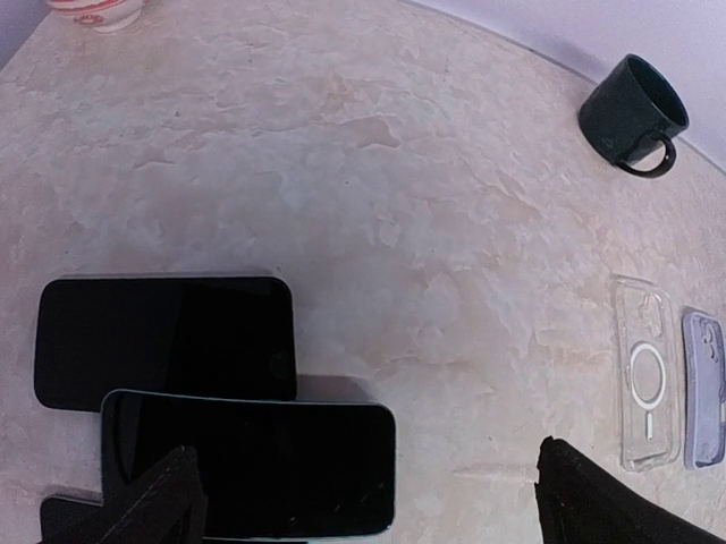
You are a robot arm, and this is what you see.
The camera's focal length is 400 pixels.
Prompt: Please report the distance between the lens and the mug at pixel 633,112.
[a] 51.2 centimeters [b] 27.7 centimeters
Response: b

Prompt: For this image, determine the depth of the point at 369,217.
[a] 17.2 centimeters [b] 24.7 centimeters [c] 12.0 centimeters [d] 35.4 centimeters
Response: b

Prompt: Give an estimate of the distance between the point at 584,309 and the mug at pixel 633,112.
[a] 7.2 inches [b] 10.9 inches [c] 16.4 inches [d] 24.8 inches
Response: a

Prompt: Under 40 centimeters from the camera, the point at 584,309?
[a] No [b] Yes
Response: b

